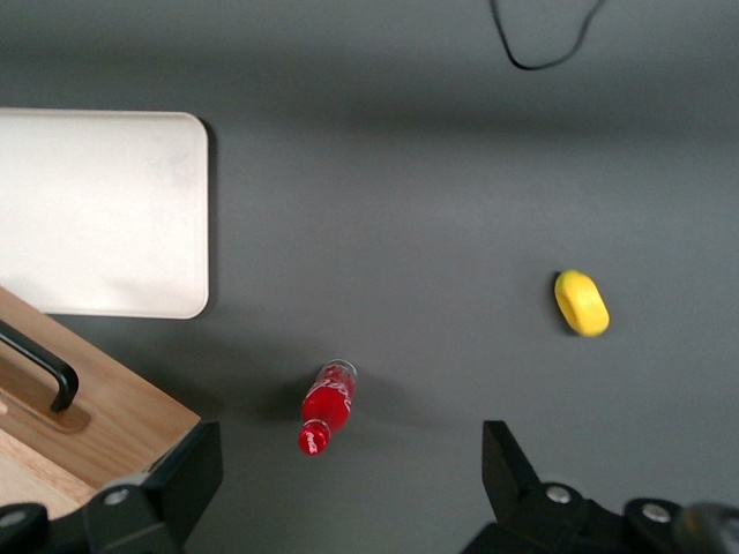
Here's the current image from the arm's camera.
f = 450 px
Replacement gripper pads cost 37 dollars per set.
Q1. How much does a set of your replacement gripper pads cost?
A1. 37 dollars

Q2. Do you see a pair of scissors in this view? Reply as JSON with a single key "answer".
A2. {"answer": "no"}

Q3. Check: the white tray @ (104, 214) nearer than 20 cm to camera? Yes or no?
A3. no

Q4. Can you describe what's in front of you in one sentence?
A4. A grey surface holds a white tray, a small red bottle and a yellow object, with a wooden item with a black handle at the left, a dark cable at the top and black gripper parts along the bottom edge.

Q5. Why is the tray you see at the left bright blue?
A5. The tray at the left is actually white, not blue.

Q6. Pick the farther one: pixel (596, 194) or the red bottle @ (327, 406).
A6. pixel (596, 194)

